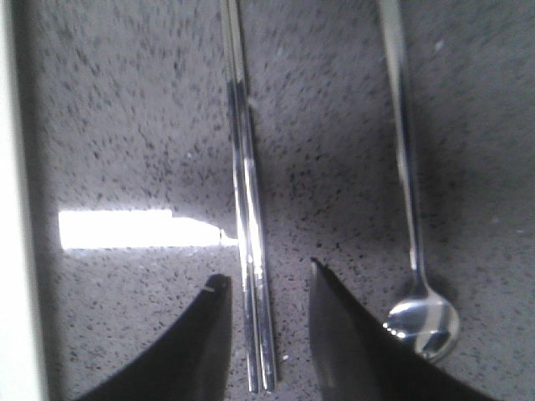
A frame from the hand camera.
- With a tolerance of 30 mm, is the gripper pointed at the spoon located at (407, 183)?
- no
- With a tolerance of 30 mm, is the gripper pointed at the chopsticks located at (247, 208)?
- yes
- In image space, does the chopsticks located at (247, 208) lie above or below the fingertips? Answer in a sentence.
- The chopsticks located at (247, 208) appears above the fingertips in the photo.
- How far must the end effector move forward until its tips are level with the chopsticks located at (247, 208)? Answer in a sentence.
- I'd say 78 mm.
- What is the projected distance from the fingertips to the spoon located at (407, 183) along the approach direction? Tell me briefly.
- Approximately 81 mm.
